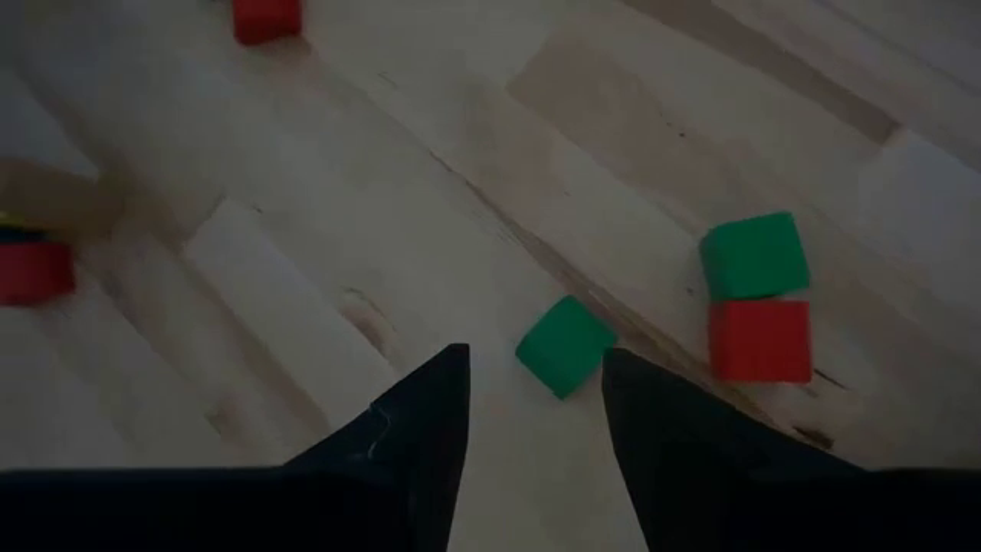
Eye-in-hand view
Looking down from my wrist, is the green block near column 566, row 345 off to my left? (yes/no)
no
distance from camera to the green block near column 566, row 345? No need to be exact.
21 centimeters
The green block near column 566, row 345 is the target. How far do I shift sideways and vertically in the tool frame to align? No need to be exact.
right: 2 centimeters and down: 5 centimeters
